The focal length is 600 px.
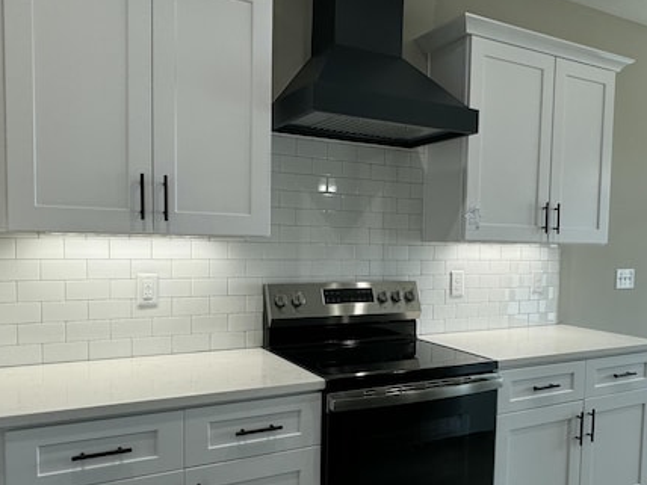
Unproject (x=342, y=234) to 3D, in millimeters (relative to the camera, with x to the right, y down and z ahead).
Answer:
(91, -32, 2786)

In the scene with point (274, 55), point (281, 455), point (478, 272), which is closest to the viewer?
point (281, 455)

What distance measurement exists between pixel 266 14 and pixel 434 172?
108cm

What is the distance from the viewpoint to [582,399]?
8.56ft

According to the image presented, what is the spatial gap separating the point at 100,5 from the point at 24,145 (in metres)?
0.51

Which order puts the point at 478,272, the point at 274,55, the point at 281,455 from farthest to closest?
the point at 478,272 → the point at 274,55 → the point at 281,455

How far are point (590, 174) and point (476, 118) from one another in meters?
0.91

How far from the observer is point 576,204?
116 inches

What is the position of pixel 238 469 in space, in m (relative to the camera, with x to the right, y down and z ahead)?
(-0.27, 0.73, 1.91)

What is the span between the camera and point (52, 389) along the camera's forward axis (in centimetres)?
191

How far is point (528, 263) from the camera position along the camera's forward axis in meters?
3.27

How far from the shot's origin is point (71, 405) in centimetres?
172

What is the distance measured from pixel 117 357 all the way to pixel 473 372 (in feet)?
4.59

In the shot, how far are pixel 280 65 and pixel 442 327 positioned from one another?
1.48 m

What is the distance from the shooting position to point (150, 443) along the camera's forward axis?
1.80 metres

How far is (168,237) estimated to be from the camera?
2438 millimetres

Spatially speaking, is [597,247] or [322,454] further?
[597,247]

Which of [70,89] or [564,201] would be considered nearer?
[70,89]

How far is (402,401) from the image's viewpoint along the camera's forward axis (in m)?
2.13

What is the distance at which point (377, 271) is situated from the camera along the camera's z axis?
2860mm

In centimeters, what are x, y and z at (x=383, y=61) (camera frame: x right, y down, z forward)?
(25, -73, 246)

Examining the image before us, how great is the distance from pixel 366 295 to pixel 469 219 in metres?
0.59

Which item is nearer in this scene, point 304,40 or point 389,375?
point 389,375
